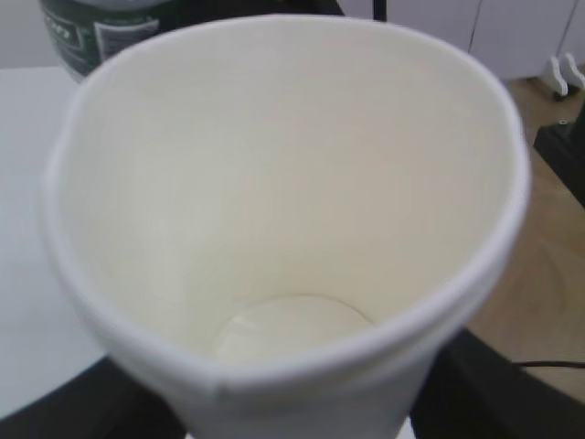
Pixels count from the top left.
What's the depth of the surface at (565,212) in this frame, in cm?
143.7 cm
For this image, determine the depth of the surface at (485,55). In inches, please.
73.7 in
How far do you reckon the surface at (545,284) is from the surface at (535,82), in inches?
47.6 in
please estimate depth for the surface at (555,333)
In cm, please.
112.0 cm
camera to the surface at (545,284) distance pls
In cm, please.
123.2 cm
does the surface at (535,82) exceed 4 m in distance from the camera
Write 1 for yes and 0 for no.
0
